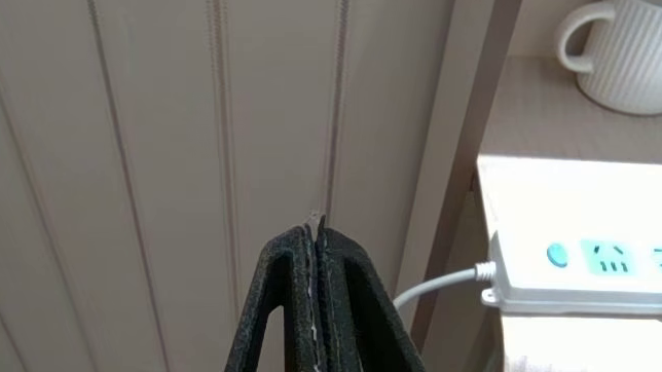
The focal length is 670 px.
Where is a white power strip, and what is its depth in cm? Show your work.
Pixel: (592, 273)
Edges: (618, 314), (620, 237)
Size in pixels = sqrt((620 - 618)**2 + (314 - 237)**2) = 77 px
Physical size ~ 5.1 cm
Distance = focal length * physical size / size in pixels = 670 * 5.1 / 77 = 44.4 cm
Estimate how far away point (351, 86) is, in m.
0.700
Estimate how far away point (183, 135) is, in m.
0.764
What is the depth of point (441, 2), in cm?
61.9
